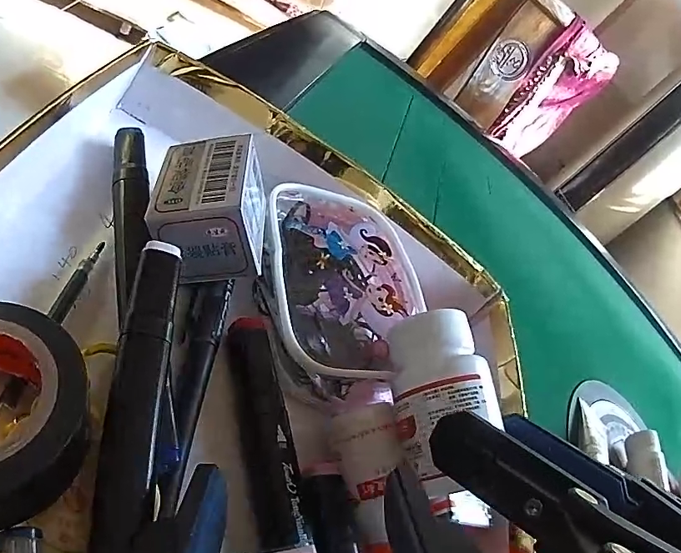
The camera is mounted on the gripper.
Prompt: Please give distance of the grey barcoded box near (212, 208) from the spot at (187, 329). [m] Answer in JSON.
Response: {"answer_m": 0.040}

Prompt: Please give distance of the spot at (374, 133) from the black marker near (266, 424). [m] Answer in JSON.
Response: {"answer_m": 0.318}

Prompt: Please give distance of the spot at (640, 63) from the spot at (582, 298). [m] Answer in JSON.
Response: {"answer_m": 1.826}

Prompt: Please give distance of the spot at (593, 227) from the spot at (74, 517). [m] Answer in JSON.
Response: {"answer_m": 2.106}

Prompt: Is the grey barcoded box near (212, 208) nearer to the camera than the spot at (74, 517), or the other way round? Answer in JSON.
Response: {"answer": "spot at (74, 517)"}

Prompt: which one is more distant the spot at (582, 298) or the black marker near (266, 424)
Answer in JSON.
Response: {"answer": "spot at (582, 298)"}

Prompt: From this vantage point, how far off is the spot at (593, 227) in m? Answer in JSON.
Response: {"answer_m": 1.889}

